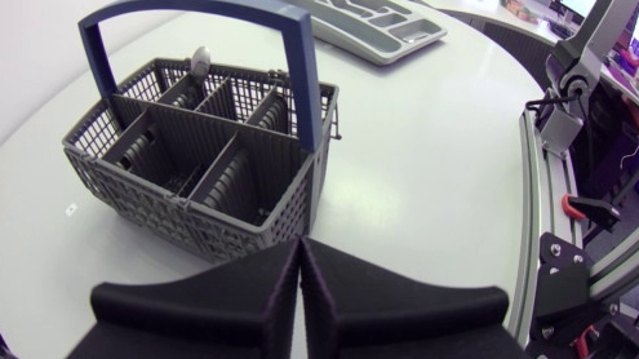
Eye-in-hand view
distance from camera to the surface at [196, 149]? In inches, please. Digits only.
9.6

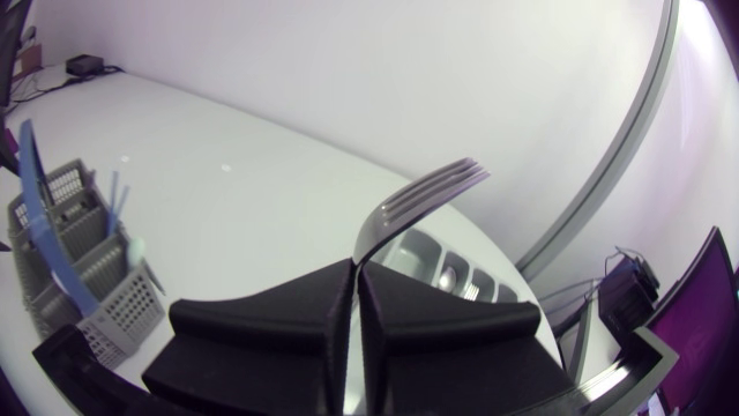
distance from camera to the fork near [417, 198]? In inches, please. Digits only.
3.4

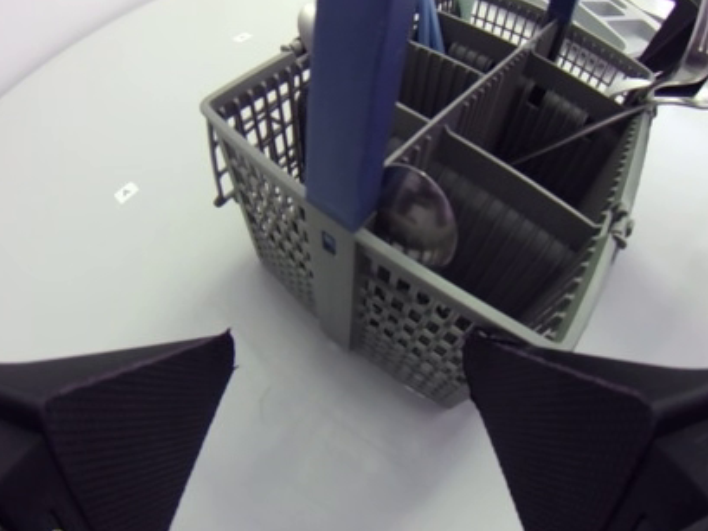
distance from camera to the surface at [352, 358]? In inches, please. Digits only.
8.2

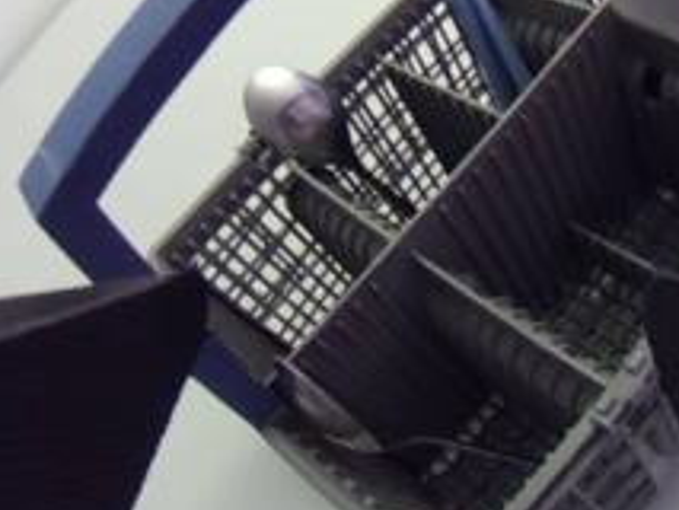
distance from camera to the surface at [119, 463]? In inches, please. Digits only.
3.3

